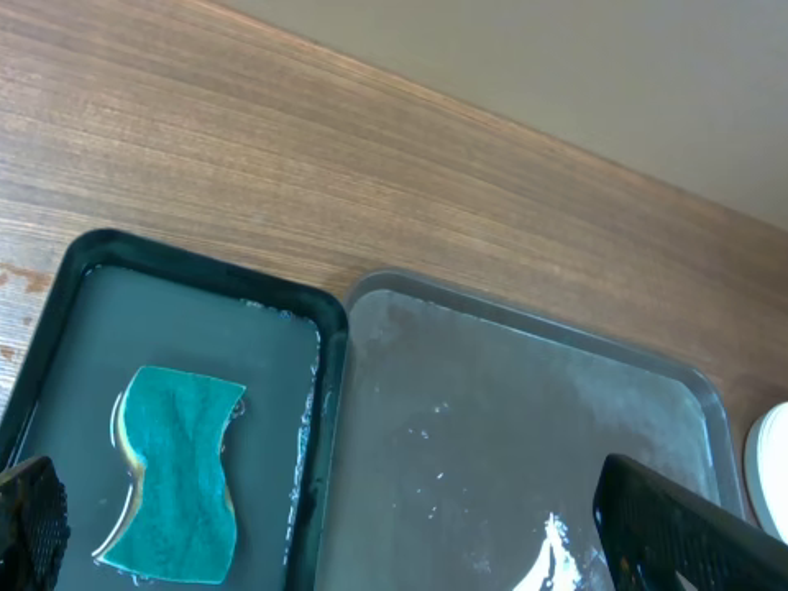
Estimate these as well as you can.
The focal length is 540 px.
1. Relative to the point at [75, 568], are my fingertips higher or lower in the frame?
higher
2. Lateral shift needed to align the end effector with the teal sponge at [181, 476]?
3.4 inches left
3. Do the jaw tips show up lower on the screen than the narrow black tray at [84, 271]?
yes
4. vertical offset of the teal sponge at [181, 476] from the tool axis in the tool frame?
6.1 inches down
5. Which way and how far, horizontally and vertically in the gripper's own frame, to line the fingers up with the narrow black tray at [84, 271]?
6.4 inches left and 2.6 inches down
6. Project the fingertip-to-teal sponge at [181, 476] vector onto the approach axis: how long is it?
6.2 inches
